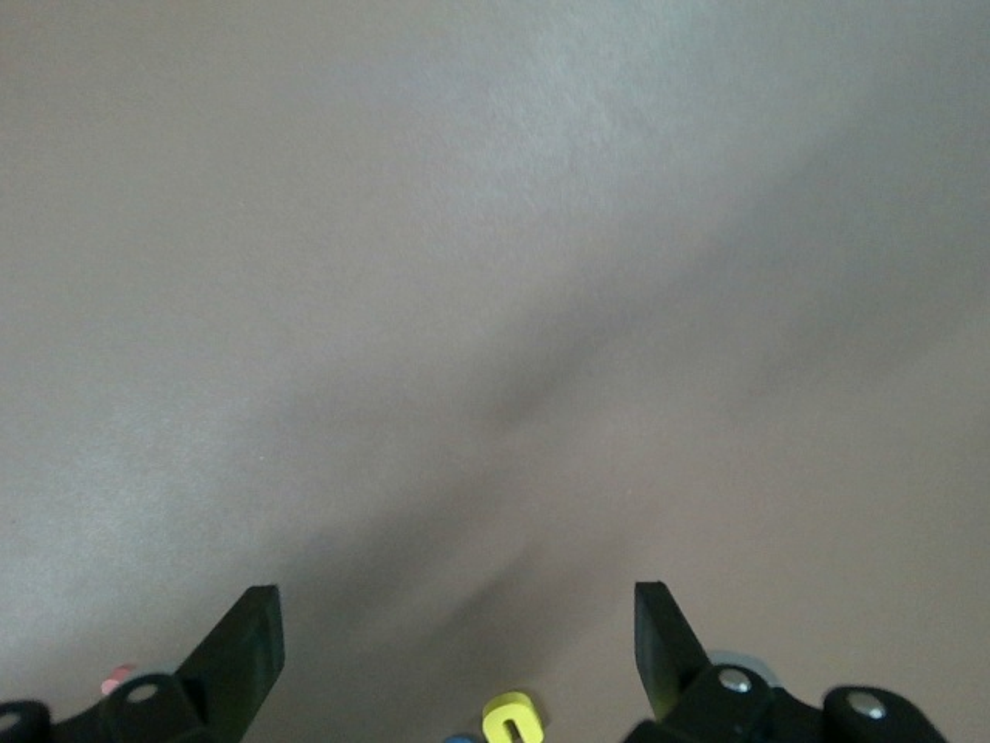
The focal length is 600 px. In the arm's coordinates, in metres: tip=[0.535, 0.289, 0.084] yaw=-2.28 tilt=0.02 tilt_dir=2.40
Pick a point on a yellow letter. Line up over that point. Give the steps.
Yellow letter: pixel (511, 708)
Spot straight below the gripper: (470, 486)
Error right in the picture ≈ 0.016 m
Error up in the picture ≈ -0.100 m
Picture right, in the arm's axes = (cos(yaw), sin(yaw)) = (cos(-2.28), sin(-2.28)) = (-0.651, -0.759)
Picture up, in the arm's axes = (-sin(yaw), cos(yaw)) = (0.759, -0.651)
Move = error right × picture right + error up × picture up = 0.016 × (-0.651, -0.759) + (-0.100) × (0.759, -0.651) = (-0.086, 0.053) m
Target = tip + move = (0.535, 0.289) + (-0.086, 0.053) = (0.449, 0.342) m
Distance to move = √((-0.086)² + 0.053²) = 0.101 m
Lined up before the move (within 0.02 m)? 0.101 ≥ 0.02, so no
